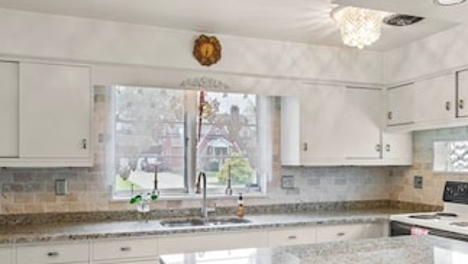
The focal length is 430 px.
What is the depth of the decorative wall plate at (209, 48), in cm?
337.7
